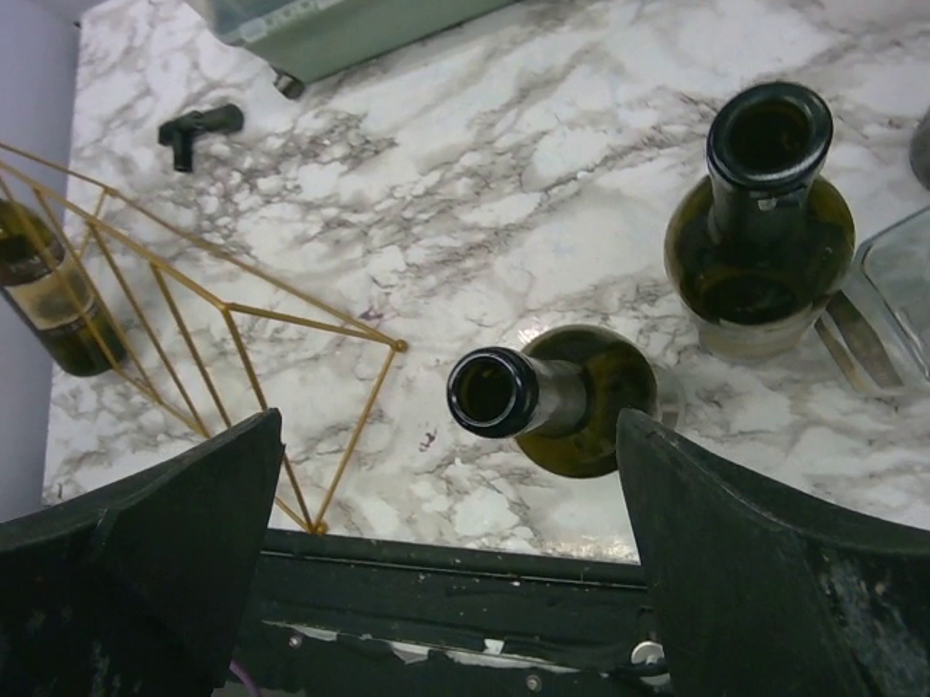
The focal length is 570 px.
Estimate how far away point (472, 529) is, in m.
0.48
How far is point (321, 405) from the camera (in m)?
0.56
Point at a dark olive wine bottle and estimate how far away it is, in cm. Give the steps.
Location: (37, 294)
Edges: (18, 312), (77, 268)
Span in pixels = sqrt((77 - 18)^2 + (312 - 268)^2) = 74 px
True span: about 7.2 cm
Depth = focal length * true span / span in pixels = 570 * 7.2 / 74 = 55.5 cm
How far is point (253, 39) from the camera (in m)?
0.50
